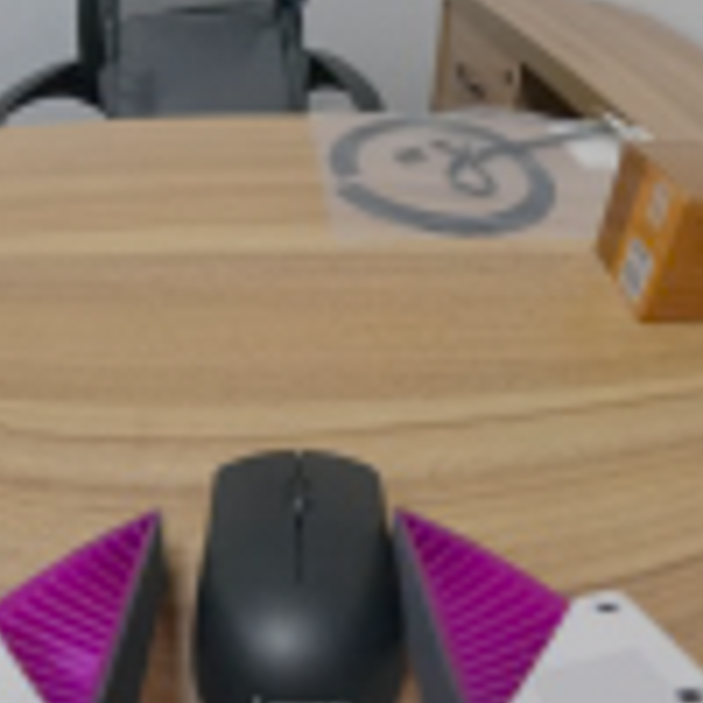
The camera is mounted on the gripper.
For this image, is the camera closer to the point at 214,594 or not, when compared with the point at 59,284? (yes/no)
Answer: Yes
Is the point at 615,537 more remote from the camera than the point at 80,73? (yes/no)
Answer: No
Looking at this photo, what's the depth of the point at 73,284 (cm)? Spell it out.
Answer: Twenty-nine centimetres
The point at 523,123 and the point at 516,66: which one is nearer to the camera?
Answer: The point at 523,123
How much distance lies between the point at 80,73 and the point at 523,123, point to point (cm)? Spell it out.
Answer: Eighty-six centimetres
